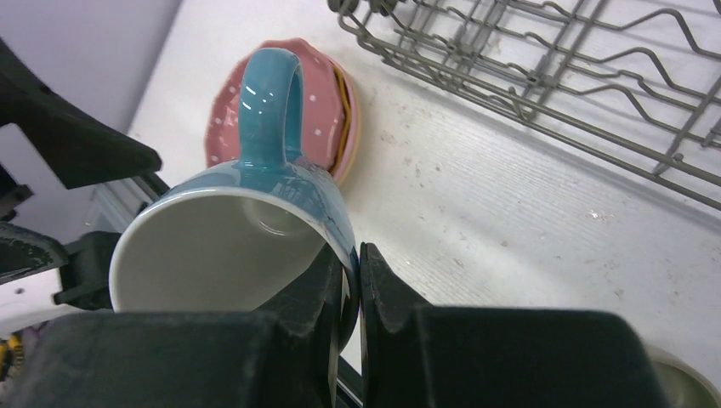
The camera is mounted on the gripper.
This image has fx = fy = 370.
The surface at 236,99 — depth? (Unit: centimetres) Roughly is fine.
45 centimetres.
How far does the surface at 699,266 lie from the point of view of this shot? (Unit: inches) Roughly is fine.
10 inches.
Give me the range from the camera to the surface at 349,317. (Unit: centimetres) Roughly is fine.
12 centimetres.
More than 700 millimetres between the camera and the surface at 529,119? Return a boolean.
False
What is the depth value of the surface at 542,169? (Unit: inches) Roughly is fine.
13 inches.
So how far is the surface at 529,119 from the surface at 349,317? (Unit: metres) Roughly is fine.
0.27 metres.
